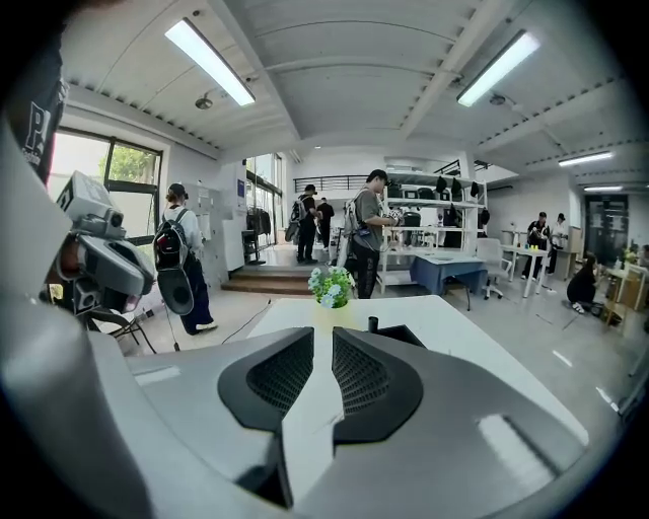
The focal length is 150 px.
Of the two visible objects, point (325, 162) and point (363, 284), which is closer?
point (363, 284)

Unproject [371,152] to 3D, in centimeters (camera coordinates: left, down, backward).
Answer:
(-144.9, -317.9, -418.6)

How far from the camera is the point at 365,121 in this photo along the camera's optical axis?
2.087 meters

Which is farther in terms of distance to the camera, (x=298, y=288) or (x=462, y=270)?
(x=298, y=288)

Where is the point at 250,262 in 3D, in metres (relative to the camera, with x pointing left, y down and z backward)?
(1.800, 0.200, -3.483)

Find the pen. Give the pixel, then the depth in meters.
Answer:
(373, 324), 0.230 meters

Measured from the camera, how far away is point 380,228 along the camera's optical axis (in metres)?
1.527

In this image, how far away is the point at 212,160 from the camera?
8.394ft

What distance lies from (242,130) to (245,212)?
226.8 cm

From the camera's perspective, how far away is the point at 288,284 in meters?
2.500

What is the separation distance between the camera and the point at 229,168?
314.3cm

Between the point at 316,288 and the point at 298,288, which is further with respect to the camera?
the point at 298,288

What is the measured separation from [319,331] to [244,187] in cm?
460.9

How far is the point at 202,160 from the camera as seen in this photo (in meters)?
2.294

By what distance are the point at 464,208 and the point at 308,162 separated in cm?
440.6

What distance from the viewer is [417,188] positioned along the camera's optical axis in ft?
7.033

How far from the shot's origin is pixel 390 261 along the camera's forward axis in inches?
126.89

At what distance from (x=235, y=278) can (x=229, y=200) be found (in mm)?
1953
